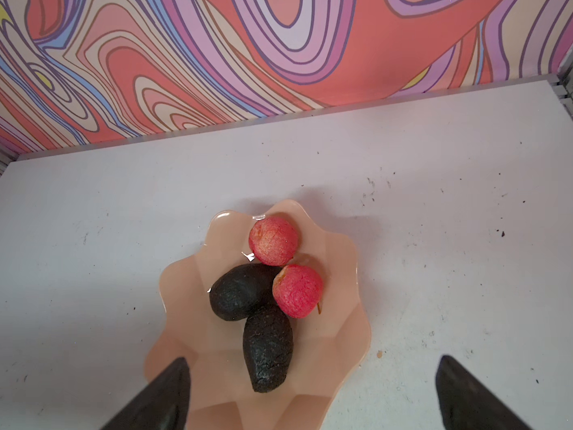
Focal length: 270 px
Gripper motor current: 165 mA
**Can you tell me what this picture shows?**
It shows a peach-coloured dish on a white surface, holding two dark avocado-like items and two small red fruits.

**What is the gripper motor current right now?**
165 mA

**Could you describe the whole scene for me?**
A pale peach dish sits on a white, slightly speckled tabletop, with two dark, avocado-like items and two round red fruits inside it. Behind the table is a panel covered in swirling patterns of orange, pink, purple and yellow. Two dark, blurry gripper tips poke in at the bottom edge.

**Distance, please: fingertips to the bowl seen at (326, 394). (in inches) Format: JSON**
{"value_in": 7.9}

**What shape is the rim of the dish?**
The rim is scalloped, like the petals of a flower.

